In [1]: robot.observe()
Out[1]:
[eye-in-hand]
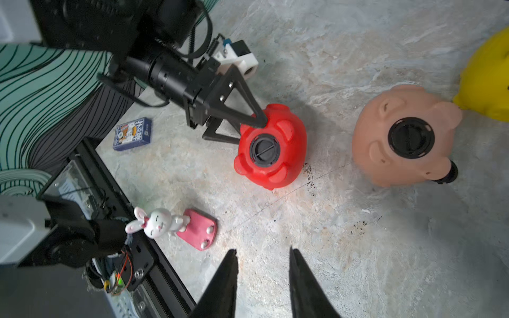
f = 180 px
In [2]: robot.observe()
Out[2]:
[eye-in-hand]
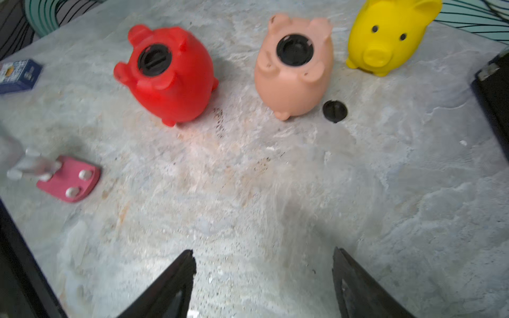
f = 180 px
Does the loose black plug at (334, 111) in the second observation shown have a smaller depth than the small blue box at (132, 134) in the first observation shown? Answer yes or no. yes
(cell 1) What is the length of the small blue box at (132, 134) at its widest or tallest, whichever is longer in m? 0.099m
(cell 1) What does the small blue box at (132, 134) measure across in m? 0.068m
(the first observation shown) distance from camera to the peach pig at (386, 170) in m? 0.210m
